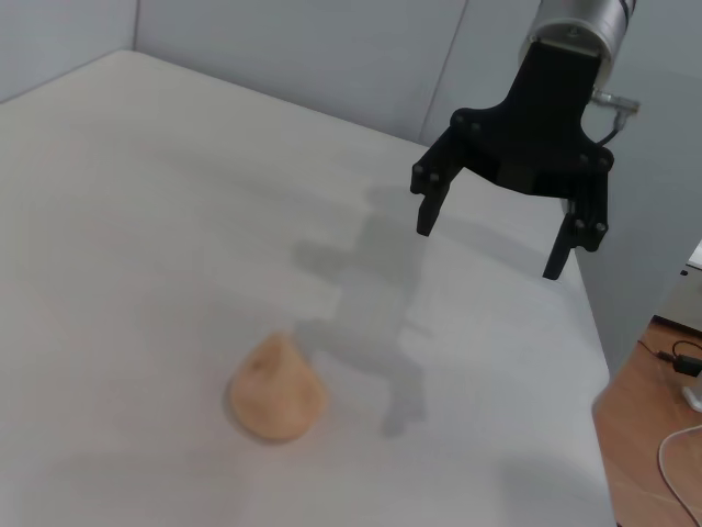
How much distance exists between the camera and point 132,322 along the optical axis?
1.431ft

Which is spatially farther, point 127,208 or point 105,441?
point 127,208

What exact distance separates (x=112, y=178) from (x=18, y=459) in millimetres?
302

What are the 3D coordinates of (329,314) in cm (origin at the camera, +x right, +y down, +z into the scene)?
(-1.1, 3.6, 50.2)

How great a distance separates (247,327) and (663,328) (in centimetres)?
184.5

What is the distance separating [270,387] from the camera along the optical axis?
0.370m

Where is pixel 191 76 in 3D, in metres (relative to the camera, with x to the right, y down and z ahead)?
(-0.189, -0.236, 0.835)

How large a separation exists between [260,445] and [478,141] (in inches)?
8.54

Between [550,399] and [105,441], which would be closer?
[105,441]

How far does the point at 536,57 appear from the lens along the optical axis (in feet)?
1.244

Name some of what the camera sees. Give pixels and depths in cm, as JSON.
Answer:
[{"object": "pastry", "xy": [273, 389], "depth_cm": 36.8}]

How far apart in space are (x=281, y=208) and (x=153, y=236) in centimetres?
13.6

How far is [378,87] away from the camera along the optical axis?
84.7cm

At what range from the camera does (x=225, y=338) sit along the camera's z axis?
44.7 cm

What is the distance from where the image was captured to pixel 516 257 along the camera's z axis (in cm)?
67.2

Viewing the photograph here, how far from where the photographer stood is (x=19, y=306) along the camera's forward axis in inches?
16.50

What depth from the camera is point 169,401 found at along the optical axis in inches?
15.33
